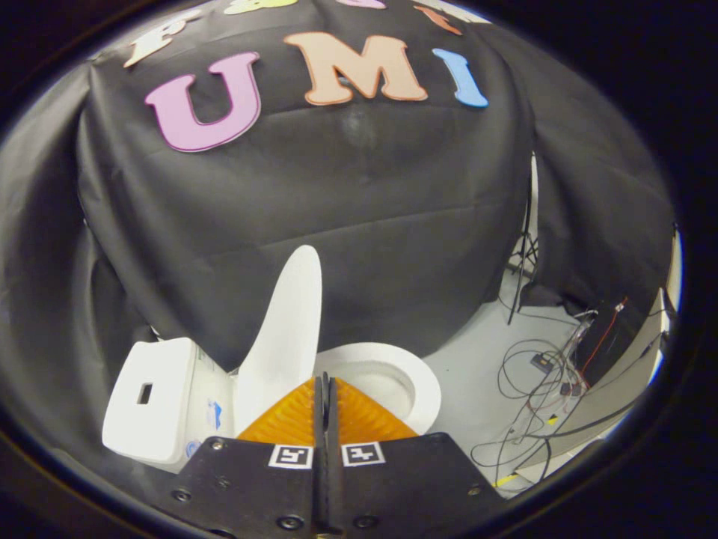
Please tell me the depth of the spot at (461,250) as seen from the camera. I need it in millimetres. Reply in plain English.
Answer: Somewhere near 728 millimeters.
Which has the larger distance to the camera, the spot at (172,180) or the spot at (499,415)? Reply in plain English.
Answer: The spot at (499,415) is more distant.
camera to the spot at (383,374) distance pls
I need it in millimetres. Reply in plain English.
Answer: Approximately 501 millimeters.
How far is the spot at (419,105) from me, looking through this camera, in millimetres? Reply in plain English.
Answer: Close to 482 millimeters.
